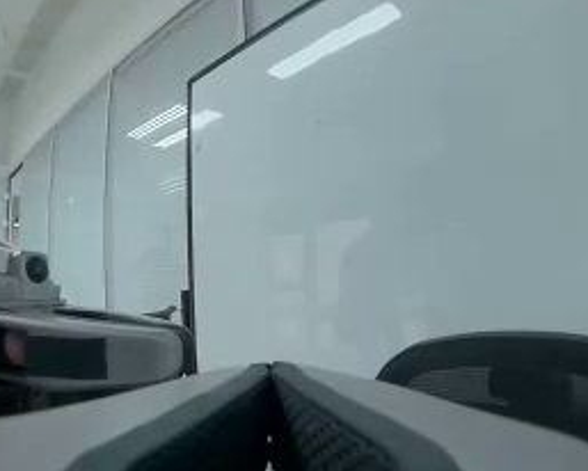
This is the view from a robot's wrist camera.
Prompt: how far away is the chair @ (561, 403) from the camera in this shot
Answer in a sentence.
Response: The z-distance from the camera to the chair @ (561, 403) is 11 inches.

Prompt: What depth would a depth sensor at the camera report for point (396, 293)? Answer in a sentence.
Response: Point (396, 293) lies at roughly 21 inches from the camera.

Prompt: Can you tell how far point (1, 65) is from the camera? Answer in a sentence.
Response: Judging by eye, point (1, 65) is 112 inches from the camera.

